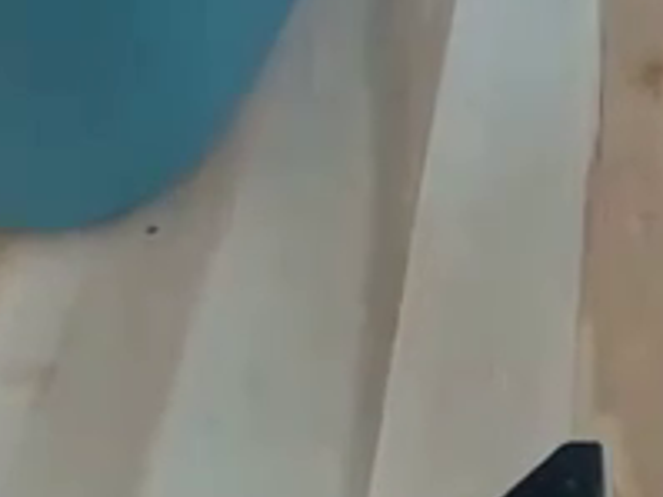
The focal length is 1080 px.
- estimated depth of point (394, 185): 29.0 centimetres
- point (174, 258) depth: 27.7 centimetres
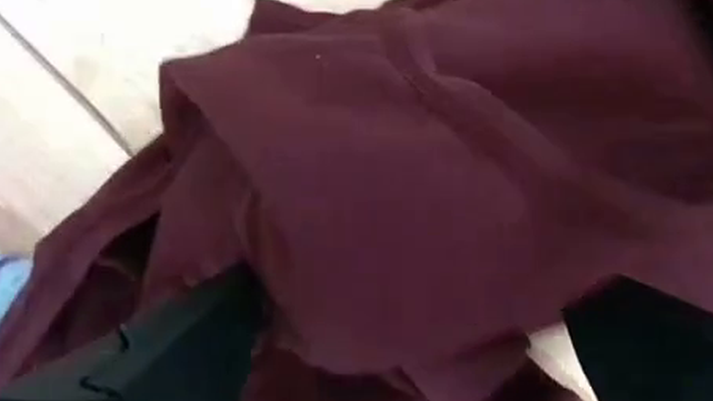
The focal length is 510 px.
- estimated depth of point (391, 67): 10.4 centimetres
- point (139, 19) depth: 14.0 centimetres
